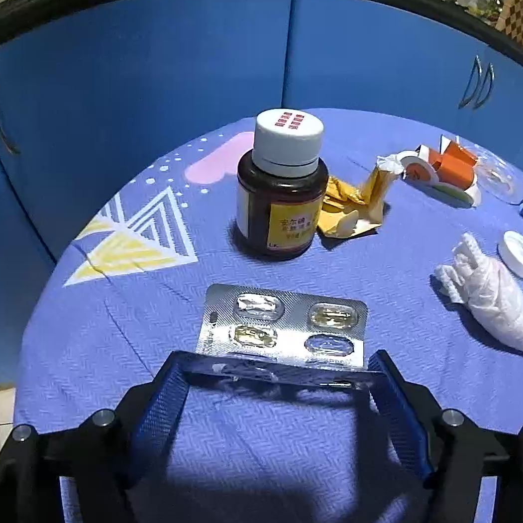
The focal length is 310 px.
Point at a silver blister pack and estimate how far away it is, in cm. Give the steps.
Location: (285, 327)
Edges: (203, 317), (364, 336)
Apparent span = √((364 - 203)² + (336 - 317)²) = 162 px
Actual span ≈ 7.3 cm
Distance from the camera = focal length · actual span / apparent span = 310 · 7.3 / 162 = 14.0 cm
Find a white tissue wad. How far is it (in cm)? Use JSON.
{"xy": [479, 282], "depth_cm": 13.6}
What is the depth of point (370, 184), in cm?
17.2
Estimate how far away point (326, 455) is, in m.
0.107
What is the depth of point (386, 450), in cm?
10.9
